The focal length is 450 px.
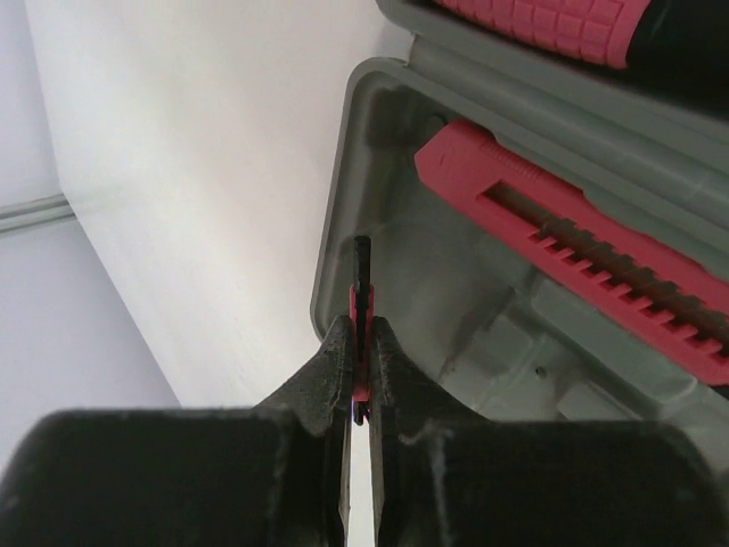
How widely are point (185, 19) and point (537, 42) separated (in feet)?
0.699

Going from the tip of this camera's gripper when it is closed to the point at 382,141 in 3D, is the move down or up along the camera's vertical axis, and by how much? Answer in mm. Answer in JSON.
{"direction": "up", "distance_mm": 59}

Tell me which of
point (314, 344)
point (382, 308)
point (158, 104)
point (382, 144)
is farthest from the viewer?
point (158, 104)

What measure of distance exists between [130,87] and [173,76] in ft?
0.269

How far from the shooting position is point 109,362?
603 millimetres

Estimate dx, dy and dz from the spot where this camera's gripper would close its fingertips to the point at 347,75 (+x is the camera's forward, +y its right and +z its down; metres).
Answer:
(0.014, -0.006, -0.090)

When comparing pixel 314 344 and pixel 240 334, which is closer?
pixel 314 344

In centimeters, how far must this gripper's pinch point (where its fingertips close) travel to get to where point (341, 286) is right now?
3.7

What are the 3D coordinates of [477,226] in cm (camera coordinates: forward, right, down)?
(13.6, 3.3, -1.4)

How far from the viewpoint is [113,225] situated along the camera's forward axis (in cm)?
50.2

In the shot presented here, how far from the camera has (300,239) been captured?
0.742ft

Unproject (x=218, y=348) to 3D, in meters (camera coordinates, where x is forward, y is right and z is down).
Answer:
(0.381, -0.129, 0.064)

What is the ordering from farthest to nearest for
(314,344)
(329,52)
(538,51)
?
1. (314,344)
2. (329,52)
3. (538,51)

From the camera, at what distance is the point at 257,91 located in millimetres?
209

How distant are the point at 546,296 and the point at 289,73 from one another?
140 mm

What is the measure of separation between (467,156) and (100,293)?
26.63 inches

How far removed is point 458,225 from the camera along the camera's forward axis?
14.2 centimetres

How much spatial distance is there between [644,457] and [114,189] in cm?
50.9

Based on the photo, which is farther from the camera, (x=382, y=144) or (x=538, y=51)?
(x=382, y=144)

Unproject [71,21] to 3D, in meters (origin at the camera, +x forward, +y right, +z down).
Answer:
(0.369, -0.249, -0.211)

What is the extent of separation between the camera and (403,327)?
183 mm

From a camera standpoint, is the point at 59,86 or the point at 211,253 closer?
the point at 211,253

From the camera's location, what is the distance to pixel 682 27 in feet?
0.249

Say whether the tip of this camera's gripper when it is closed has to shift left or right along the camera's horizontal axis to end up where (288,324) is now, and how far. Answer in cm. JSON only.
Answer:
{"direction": "left", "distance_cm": 4.6}

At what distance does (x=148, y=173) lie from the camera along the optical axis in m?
0.358

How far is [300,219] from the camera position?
0.721 feet

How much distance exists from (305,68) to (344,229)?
7.1 centimetres
